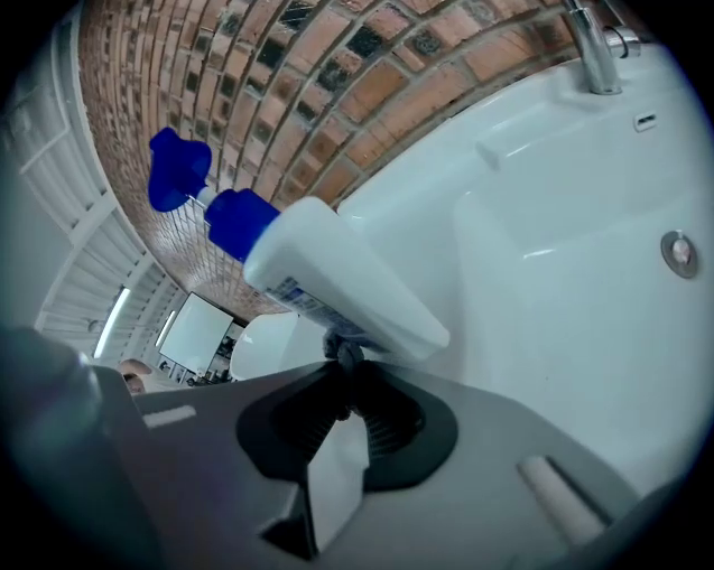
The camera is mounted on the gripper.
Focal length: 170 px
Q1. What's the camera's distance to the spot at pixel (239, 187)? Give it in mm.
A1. 364 millimetres

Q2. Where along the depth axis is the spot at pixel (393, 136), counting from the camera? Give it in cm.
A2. 21.4 centimetres

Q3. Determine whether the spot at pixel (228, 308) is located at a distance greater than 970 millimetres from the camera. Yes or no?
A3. yes

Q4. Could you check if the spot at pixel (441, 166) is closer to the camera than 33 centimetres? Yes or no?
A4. yes

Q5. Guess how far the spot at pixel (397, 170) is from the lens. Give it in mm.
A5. 244 millimetres

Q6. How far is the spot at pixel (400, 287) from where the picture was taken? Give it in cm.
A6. 6.5 centimetres

